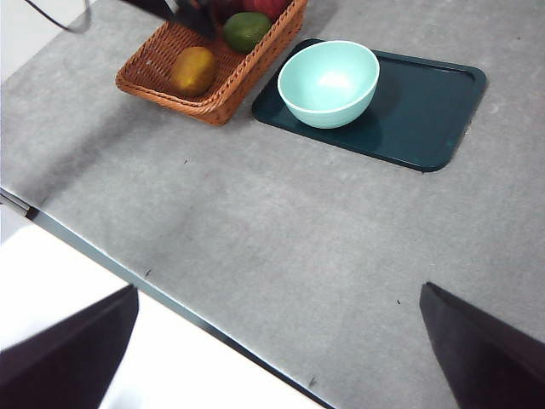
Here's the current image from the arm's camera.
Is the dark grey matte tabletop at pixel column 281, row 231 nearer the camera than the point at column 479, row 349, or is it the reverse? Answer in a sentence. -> Measured from the camera, the closer of the dark grey matte tabletop at pixel column 281, row 231 and the point at column 479, row 349 is the point at column 479, row 349.
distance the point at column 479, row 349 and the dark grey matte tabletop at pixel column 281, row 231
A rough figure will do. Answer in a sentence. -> Taking depth into account, the point at column 479, row 349 and the dark grey matte tabletop at pixel column 281, row 231 are 0.34m apart.
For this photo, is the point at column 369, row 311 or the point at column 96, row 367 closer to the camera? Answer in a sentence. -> Of the point at column 369, row 311 and the point at column 96, row 367, the camera is closer to the point at column 96, row 367.
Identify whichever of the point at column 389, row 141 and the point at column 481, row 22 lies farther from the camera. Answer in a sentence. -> Ranking the point at column 389, row 141 and the point at column 481, row 22 by depth, the farther comes out as the point at column 481, row 22.
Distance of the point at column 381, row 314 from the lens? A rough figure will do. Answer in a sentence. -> Looking through the camera, the point at column 381, row 314 is about 0.36m away.
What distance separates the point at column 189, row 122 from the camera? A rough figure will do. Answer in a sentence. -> Looking through the camera, the point at column 189, row 122 is about 0.55m away.
